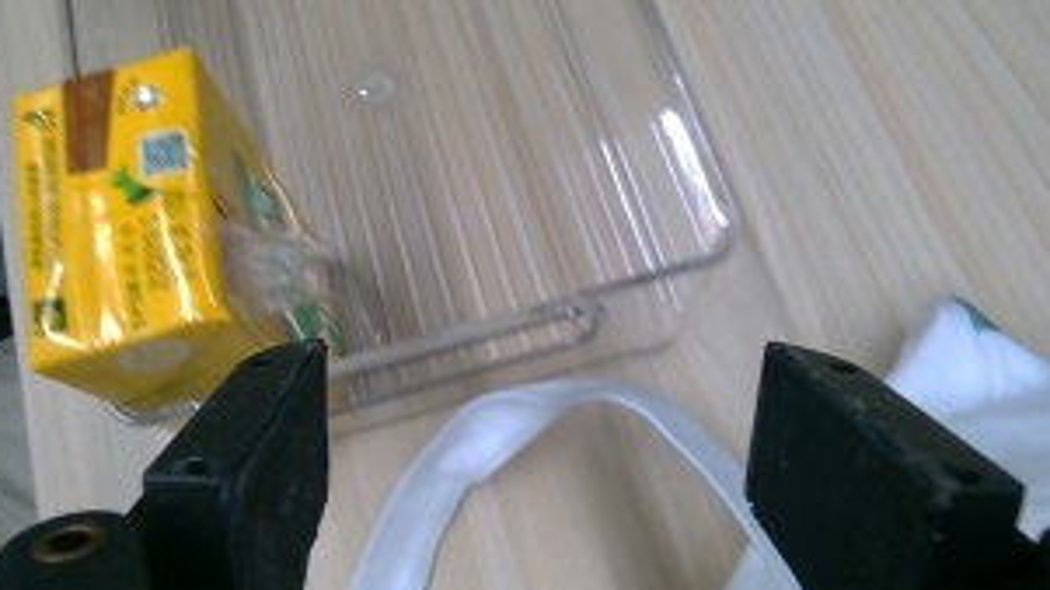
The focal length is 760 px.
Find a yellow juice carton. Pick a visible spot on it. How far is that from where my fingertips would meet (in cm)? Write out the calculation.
Where the fingertips would meet: at (526, 379), depth ≈ 11.2 cm
Yellow juice carton: at (144, 172), depth ≈ 15.0 cm
Forward = object depth − fingertip depth = 15.0 − 11.2 = 3.8 cm
Right of the fingertips ≈ -7.3 cm
Down from the fingertips ≈ -3.9 cm
Distance = √(forward² + right² + down²) = √(3.8² + (-7.3)² + (-3.9)²) = 9.1 cm
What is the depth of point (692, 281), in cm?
25.4
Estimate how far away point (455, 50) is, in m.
0.292
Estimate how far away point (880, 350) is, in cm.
24.1
